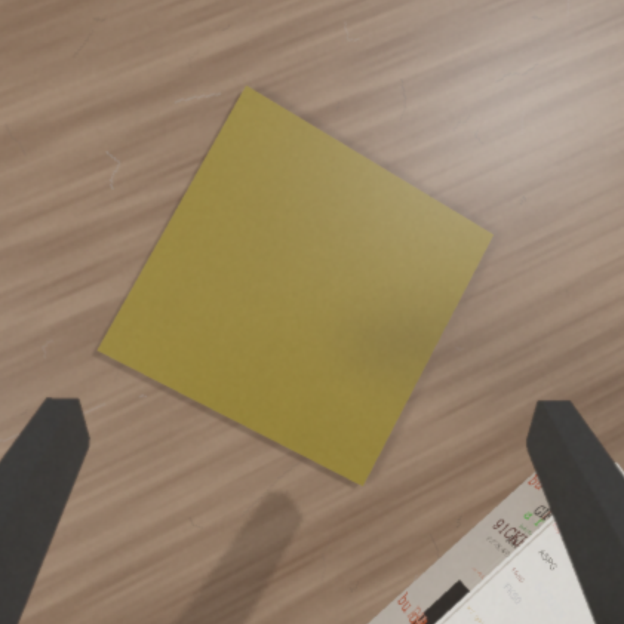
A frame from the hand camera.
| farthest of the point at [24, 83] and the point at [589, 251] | point at [589, 251] |
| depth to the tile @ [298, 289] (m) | 0.177 |
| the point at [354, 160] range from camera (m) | 0.180 |
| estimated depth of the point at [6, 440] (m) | 0.167 |
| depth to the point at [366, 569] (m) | 0.184 |
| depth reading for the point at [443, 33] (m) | 0.188 |
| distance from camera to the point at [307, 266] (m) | 0.178 |
